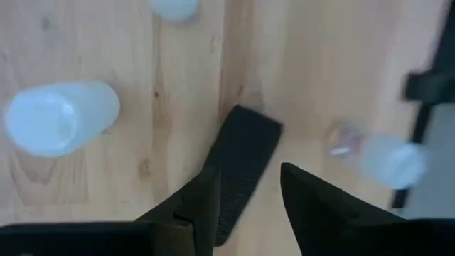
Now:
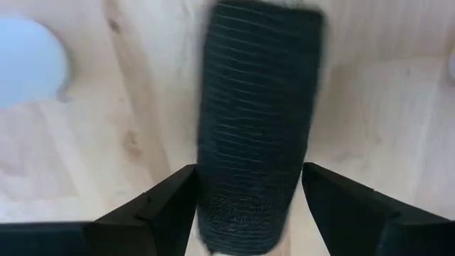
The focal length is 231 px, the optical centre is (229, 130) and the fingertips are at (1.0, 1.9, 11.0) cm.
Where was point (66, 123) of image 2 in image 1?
[100, 148]
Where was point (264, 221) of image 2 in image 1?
[230, 220]
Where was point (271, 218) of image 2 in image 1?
[232, 219]
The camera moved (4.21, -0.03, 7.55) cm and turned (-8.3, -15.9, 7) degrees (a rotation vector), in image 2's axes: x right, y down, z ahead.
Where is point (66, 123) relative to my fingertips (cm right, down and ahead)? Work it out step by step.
Same point in image 1: (100, 148)
Lens distortion: small
Corrected for the turn = (100, 148) rotated by (8.3, 15.9, -7) degrees = (176, 125)
Shift in x = 176 - 66 = 110 px
Pixels from centre = 176 - 229 = -53 px
Depth = (focal length × move right - pixels from centre × move ahead) / shift = (231 × 4.21 - (-53) × 7.55) / 110 = (972.51 - (-400.15)) / 110 = 1372.66 / 110 = 12.5 cm
Right of the camera = (x - centre x) × depth / focal length = (66 - 229) × 12.5 / 231 = -8.8 cm
Down from the camera = (y - centre y) × depth / focal length = (123 - 130) × 12.5 / 231 = -0.4 cm
Offset = (right, down, depth) - fingertips = (-8.8, -0.4, 12.5) - (1.0, 1.9, 11.0) = (-9.8, -2.3, 1.5) cm
Between the fingers? no
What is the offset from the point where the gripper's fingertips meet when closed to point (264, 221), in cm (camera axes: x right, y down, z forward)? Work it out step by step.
Same point in image 1: (230, 220)
Lens distortion: small
Corrected for the turn = (230, 220) rotated by (8.3, 15.9, -7) degrees = (303, 182)
Shift in x = 303 - 264 = 39 px
Pixels from centre = 303 - 229 = 74 px
Depth = (focal length × move right - pixels from centre × move ahead) / shift = (231 × 4.21 - 74 × 7.55) / 39 = (972.51 - 558.7) / 39 = 413.81 / 39 = 10.6 cm
Right of the camera = (x - centre x) × depth / focal length = (264 - 229) × 10.6 / 231 = 1.6 cm
Down from the camera = (y - centre y) × depth / focal length = (221 - 130) × 10.6 / 231 = 4.2 cm
Offset = (right, down, depth) - fingertips = (1.6, 4.2, 10.6) - (1.0, 1.9, 11.0) = (0.6, 2.3, -0.4) cm
Between the fingers? no
